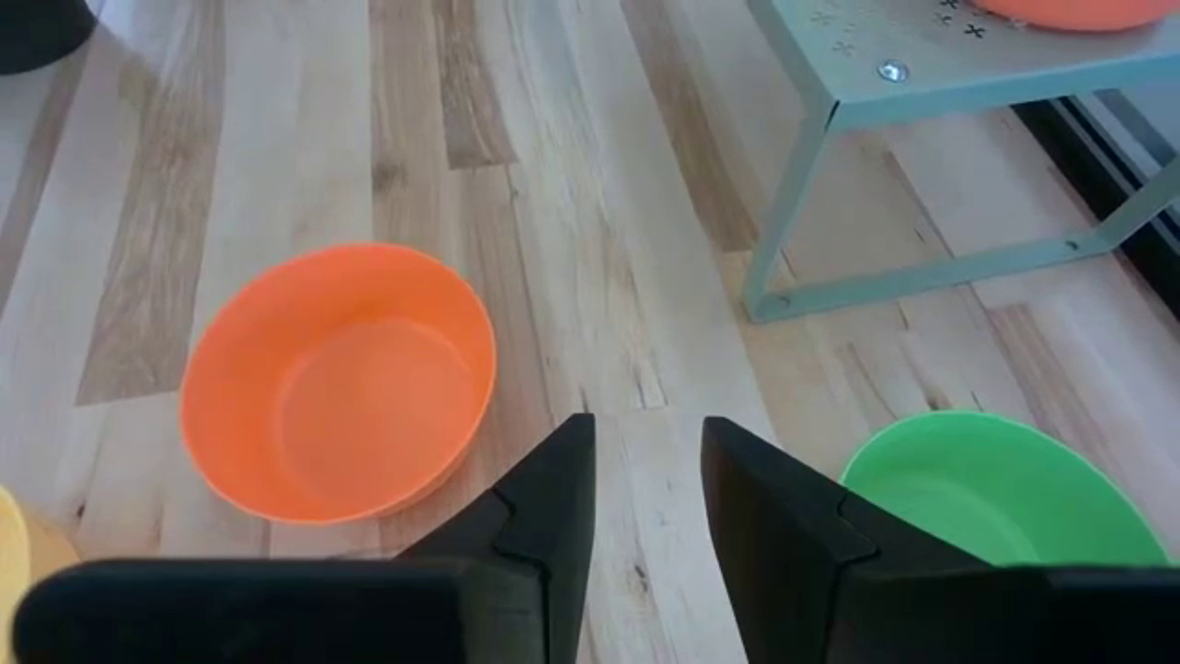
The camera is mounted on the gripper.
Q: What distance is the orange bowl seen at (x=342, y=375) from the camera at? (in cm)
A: about 27.1 centimetres
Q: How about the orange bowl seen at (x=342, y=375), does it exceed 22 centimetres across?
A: nope
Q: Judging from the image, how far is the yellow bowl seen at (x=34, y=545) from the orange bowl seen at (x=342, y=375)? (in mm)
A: about 116 millimetres
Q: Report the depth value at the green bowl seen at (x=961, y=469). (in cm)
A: about 23.2 centimetres
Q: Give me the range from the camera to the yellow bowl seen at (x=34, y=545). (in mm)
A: about 200 millimetres
